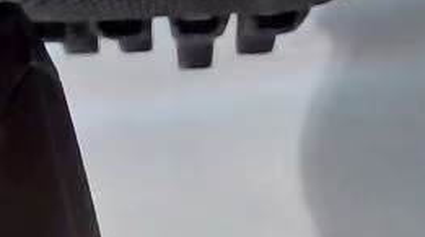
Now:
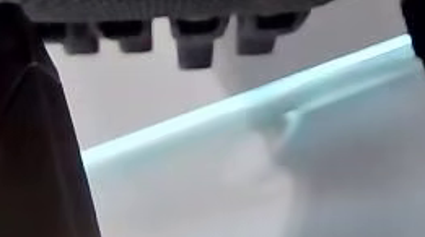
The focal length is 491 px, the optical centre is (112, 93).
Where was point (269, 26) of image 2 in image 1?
on the gripper
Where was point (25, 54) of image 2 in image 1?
on the gripper
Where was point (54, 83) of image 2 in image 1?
on the gripper
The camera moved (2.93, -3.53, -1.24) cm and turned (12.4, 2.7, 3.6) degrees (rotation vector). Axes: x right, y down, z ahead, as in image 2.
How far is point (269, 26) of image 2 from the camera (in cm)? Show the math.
Same point in image 1: it moves with the camera, so can't triangulate
Depth by eye ≈ 10.3 cm
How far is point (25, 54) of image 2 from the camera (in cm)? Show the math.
Same point in image 1: it moves with the camera, so can't triangulate
Depth by eye ≈ 7.3 cm
